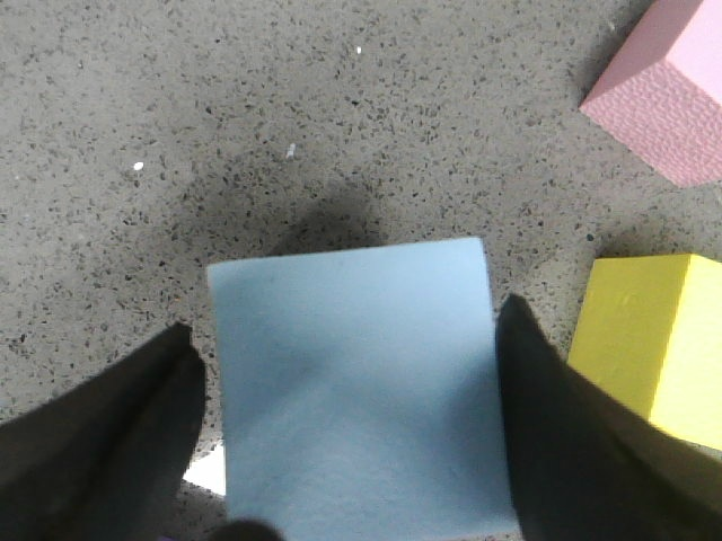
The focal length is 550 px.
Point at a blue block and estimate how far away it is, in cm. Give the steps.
Position in the image: (362, 406)
Endpoints: (223, 411), (497, 384)
Span in the image = √((497 - 223)² + (411 - 384)²) = 275 px
Actual span ≈ 5.5 cm
Distance from the camera = focal length × actual span / span in the image = 550 × 5.5 / 275 = 11.0 cm
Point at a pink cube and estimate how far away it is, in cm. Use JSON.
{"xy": [656, 98], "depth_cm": 21.0}
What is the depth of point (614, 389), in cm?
20.2
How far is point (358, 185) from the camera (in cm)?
23.6
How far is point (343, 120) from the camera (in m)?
0.24
